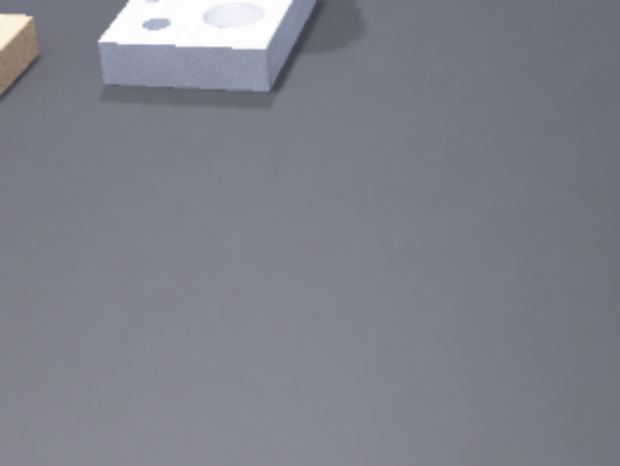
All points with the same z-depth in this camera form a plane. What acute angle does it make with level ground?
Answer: 58°
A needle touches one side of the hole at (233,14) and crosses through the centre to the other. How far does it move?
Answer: 3.3cm
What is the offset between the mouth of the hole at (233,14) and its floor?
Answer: 1.2cm
